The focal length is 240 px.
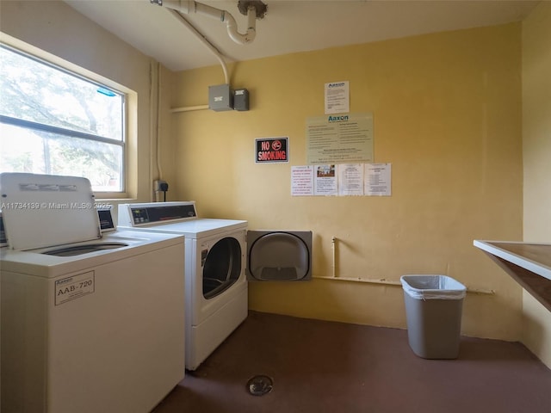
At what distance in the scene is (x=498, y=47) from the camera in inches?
72.1

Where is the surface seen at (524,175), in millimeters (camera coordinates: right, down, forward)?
(1854, -234, 1800)

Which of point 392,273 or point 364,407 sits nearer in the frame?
point 364,407

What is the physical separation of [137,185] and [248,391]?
1.87 meters

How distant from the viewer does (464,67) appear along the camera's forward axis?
1894 millimetres

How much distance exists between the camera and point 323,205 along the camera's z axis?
2.20 metres

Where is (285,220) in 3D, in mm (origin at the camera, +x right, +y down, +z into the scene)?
(94, 134, 2287)

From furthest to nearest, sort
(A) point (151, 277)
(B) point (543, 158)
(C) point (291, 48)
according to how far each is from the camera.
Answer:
(C) point (291, 48) → (B) point (543, 158) → (A) point (151, 277)

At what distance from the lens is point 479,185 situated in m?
1.89

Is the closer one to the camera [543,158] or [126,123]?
[543,158]

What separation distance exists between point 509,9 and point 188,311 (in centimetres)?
299

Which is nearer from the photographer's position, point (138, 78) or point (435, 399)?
point (435, 399)

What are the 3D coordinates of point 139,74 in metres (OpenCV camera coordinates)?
(-1.24, -1.21, 2.21)

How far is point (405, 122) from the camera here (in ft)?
6.57

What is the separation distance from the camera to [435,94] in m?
1.95

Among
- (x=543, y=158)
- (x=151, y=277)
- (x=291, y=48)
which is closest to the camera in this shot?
(x=151, y=277)

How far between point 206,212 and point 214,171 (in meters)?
0.44

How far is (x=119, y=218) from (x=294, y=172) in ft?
4.86

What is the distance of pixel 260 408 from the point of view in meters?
1.31

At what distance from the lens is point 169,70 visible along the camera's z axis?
2525 millimetres

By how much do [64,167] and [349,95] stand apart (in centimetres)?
230

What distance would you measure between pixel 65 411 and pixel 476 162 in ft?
9.08

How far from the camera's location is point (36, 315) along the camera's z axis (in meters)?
0.85
